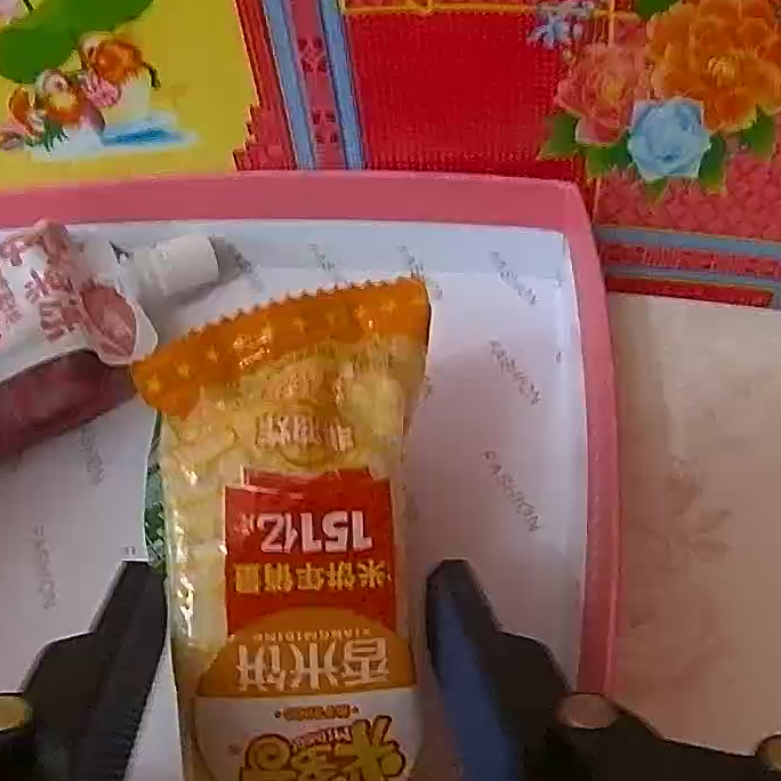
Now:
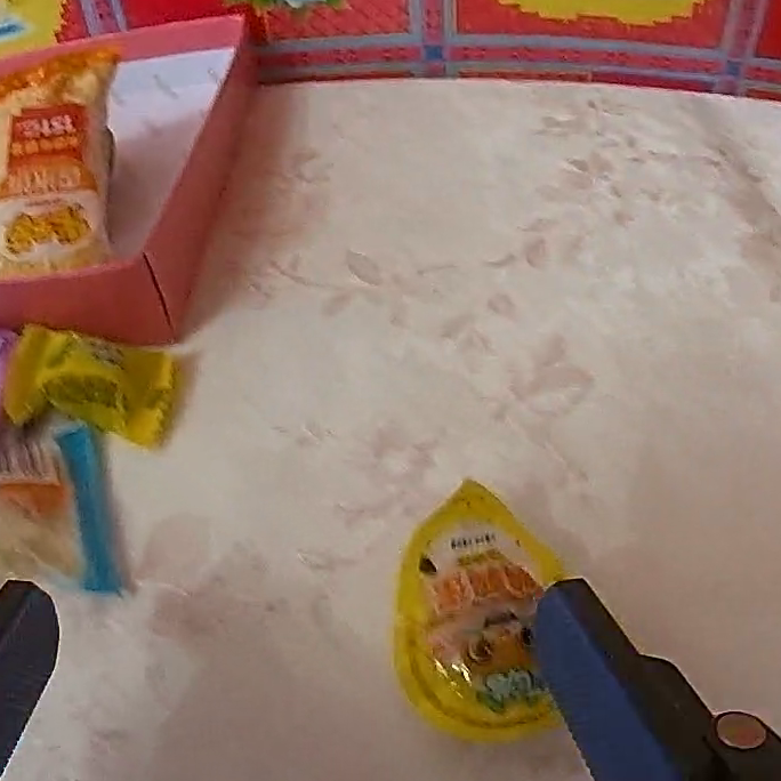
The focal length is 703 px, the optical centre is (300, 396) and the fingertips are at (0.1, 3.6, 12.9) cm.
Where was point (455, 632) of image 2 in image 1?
out of view
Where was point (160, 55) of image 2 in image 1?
[419, 220]
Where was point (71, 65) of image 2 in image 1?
[333, 333]
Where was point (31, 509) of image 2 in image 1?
out of view
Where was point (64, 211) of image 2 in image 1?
[354, 729]
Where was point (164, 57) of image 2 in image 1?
[426, 224]
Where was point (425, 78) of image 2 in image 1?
out of view
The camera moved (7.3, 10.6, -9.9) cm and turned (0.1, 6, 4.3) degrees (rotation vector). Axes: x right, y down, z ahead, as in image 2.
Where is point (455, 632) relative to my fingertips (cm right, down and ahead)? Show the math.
Match in image 1: out of view, so can't triangulate
Depth by eye ≈ 11.1 cm
Right of the camera ≈ 2.6 cm
Down from the camera ≈ 3.9 cm
From the fingertips = (right, down, depth) - fingertips = (2.6, 3.9, 11.1) - (0.1, 3.6, 12.9) = (2.5, 0.3, -1.8) cm
Between the fingers? maybe
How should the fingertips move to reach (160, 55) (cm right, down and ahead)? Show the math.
Match in image 1: (419, 220)
Lens distortion: too large to triangulate
Depth by eye ≈ 28.9 cm
Right of the camera ≈ -6.4 cm
Down from the camera ≈ -15.6 cm
From the fingertips = (right, down, depth) - fingertips = (-6.4, -15.6, 28.9) - (0.1, 3.6, 12.9) = (-6.5, -19.2, 16.0) cm
Between the fingers? no
